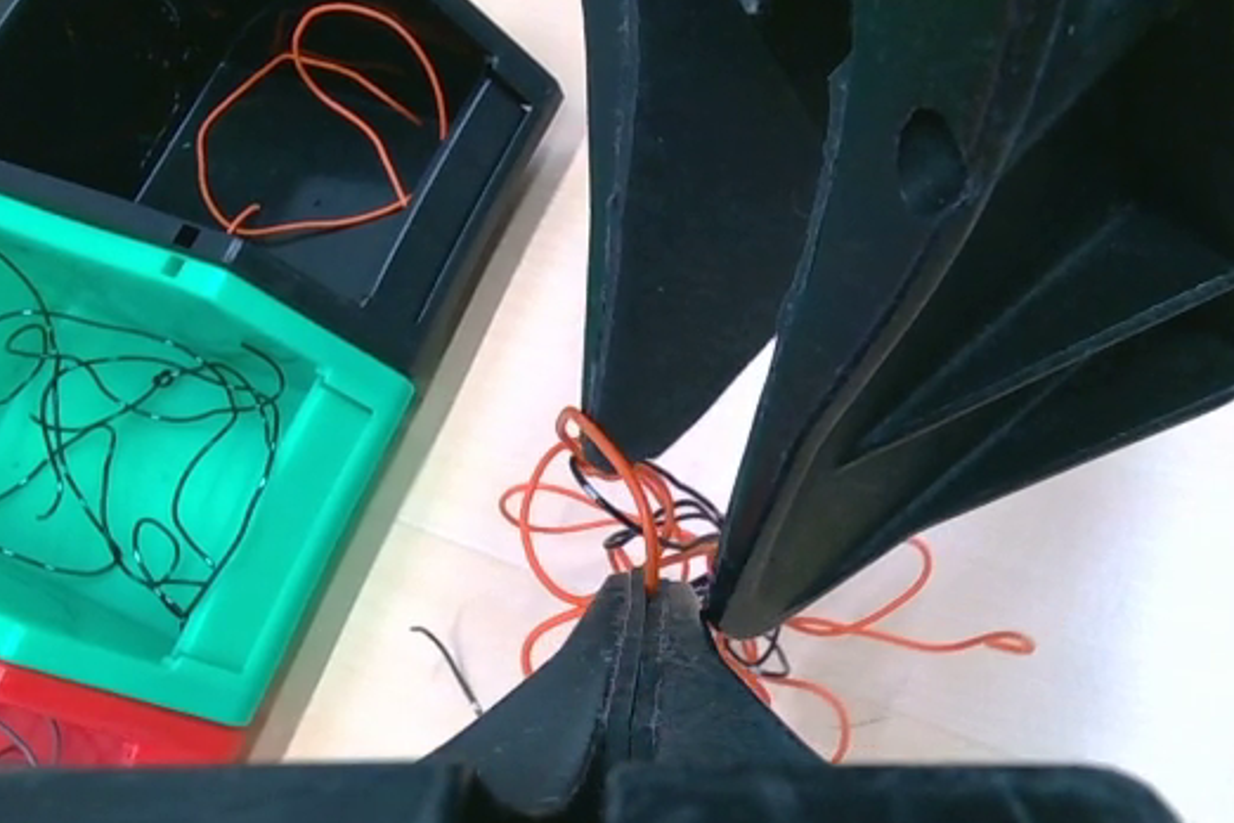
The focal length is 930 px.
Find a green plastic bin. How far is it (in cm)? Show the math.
Pixel: (273, 497)
Edge pixels: (39, 669), (179, 255)
Span in pixels = √((179 - 39)² + (669 - 255)²) = 437 px
Actual span ≈ 12.2 cm
Distance = focal length · actual span / span in pixels = 930 · 12.2 / 437 = 26.0 cm
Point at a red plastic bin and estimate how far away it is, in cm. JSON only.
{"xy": [109, 729], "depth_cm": 25.3}
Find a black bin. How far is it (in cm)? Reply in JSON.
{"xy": [131, 24], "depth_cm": 35.1}
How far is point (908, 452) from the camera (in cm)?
12.0
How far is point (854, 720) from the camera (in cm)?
27.9
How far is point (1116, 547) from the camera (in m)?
0.284
